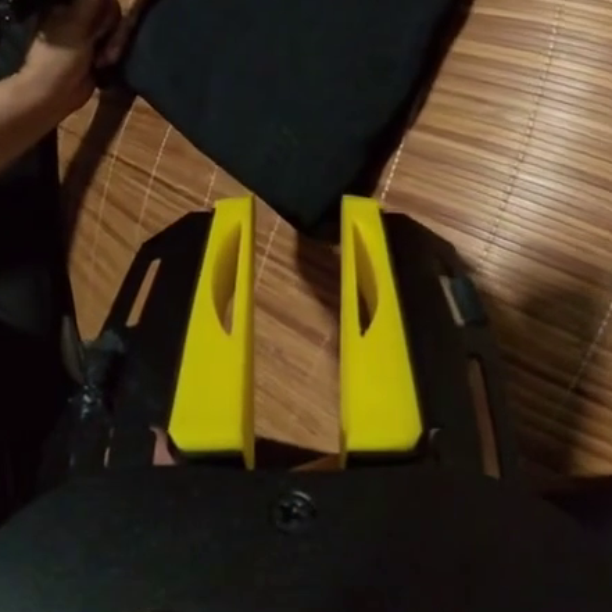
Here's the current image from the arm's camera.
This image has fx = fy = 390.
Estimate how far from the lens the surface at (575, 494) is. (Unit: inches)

I'd estimate 7.2 inches.

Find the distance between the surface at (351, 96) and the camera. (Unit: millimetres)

About 208 millimetres from the camera.

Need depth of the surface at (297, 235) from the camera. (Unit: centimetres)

Roughly 25.5 centimetres from the viewpoint.

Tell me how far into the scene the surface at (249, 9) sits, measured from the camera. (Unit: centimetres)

Looks like 23.4 centimetres.

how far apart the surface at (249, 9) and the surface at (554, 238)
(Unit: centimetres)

Straight line: 26.4 centimetres.

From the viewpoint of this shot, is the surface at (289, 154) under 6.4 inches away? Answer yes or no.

No

